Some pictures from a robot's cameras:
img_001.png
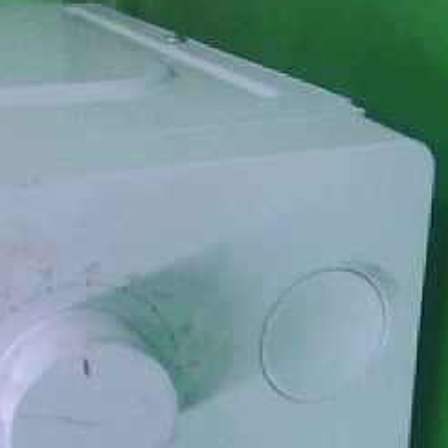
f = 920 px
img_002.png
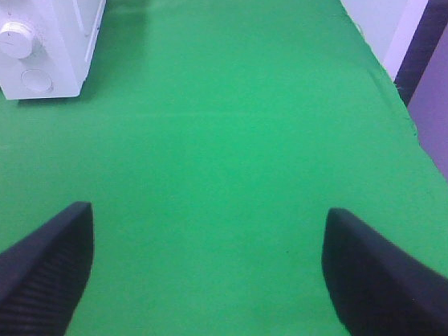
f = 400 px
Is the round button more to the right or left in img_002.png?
left
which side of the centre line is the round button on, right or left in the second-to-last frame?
right
